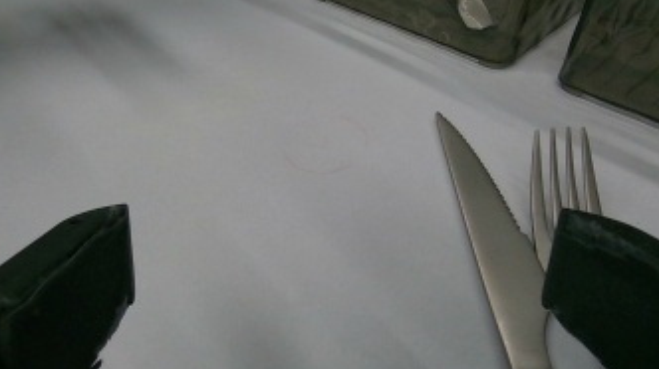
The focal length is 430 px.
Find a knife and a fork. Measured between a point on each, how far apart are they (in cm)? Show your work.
Knife: at (505, 256), depth: about 15.3 cm
Fork: at (542, 219), depth: about 16.0 cm
Gap across the image: about 2.2 cm
Depth gap = 16.0 - 15.3 = 0.7 cm
Straight-line distance = sqrt(gap across the image^2 + depth gap^2) = sqrt(2.2^2 + 0.7^2) = 2.3 cm
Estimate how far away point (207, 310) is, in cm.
16.1
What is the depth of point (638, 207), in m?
0.157
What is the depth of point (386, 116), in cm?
21.1
